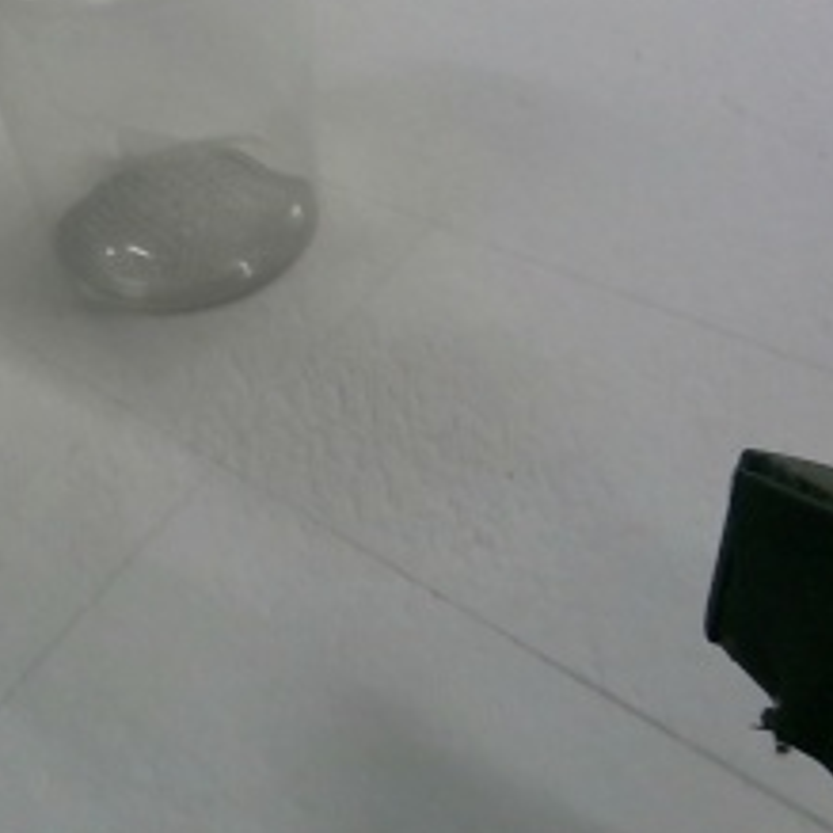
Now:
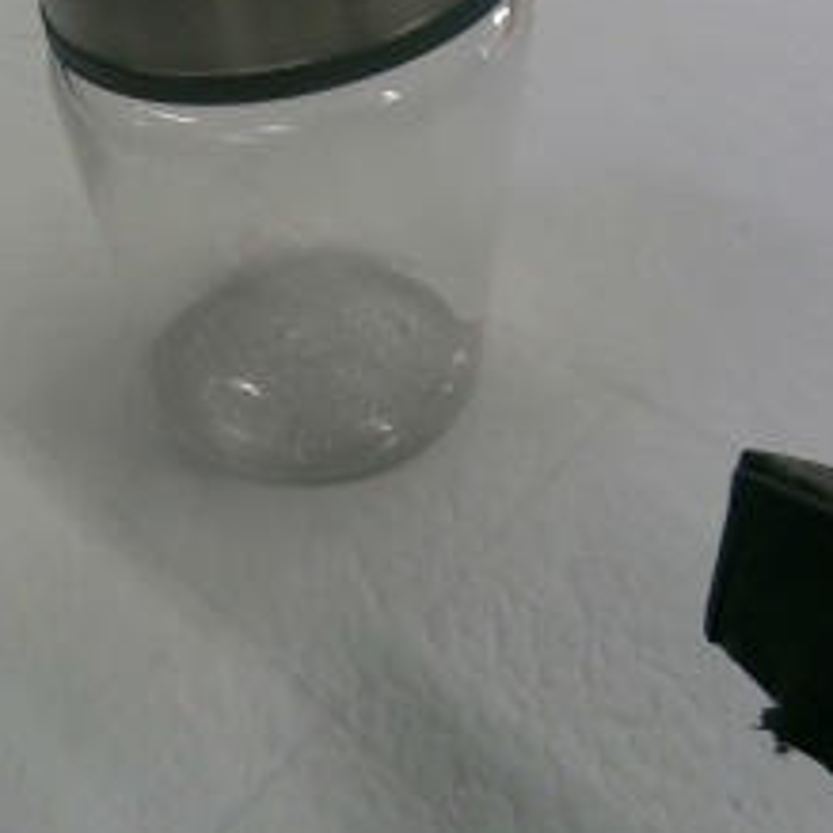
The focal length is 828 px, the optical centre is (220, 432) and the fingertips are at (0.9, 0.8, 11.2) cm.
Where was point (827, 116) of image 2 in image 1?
[582, 14]
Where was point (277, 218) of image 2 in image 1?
[141, 94]
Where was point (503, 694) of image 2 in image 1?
[345, 432]
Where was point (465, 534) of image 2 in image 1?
[312, 331]
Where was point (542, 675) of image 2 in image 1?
[373, 416]
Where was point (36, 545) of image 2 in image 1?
out of view
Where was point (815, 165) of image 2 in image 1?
[574, 50]
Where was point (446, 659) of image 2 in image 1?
[301, 416]
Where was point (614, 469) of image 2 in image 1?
[424, 275]
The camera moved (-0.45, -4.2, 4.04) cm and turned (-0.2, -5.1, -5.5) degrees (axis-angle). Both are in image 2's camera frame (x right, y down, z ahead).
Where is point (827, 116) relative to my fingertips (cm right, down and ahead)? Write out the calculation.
Same point in image 1: (582, 14)
Lens distortion: small
Without the rotation = (582, 14) rotated by (0.2, 5.1, 5.5) degrees = (716, 33)
Parallax in x = 716 − 827 = -111 px
Pixels from centre = 716 − 220 = 496 px
Depth = (focal length × move right − pixels from centre × move ahead) / parallax = (828 × (-0.45) − 496 × 4.04) / (-111) = (-372.6 − 2003.84) / (-111) = -2376.44 / (-111) = 21.4 cm
Right of the camera ≈ 15.9 cm
Down from the camera ≈ -8.3 cm
Offset = (right, down, depth) − fingertips = (15.9, -8.3, 21.4) − (0.9, 0.8, 11.2) = (15.0, -9.1, 10.2) cm
Between the fingers? no
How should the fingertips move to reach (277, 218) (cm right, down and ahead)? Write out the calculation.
Same point in image 1: (141, 94)
Lens distortion: small
Without the rotation = (141, 94) rotated by (0.2, 5.1, 5.5) degrees = (248, 89)
Parallax in y = 89 − 218 = -129 px
Pixels from centre = 89 − 432 = -343 px
Depth = (focal length × move down − pixels from centre × move ahead) / parallax = (828 × (-4.2) − (-343) × 4.04) / (-129) = (-3477.6 − (-1385.72)) / (-129) = -2091.88 / (-129) = 16.2 cm
Right of the camera = (x − centre x) × depth / focal length = (277 − 220) × 16.2 / 828 = 1.1 cm
Down from the camera = (y − centre y) × depth / focal length = (218 − 432) × 16.2 / 828 = -4.2 cm
Offset = (right, down, depth) − fingertips = (1.1, -4.2, 16.2) − (0.9, 0.8, 11.2) = (0.2, -5.0, 5.0) cm
Between the fingers? no
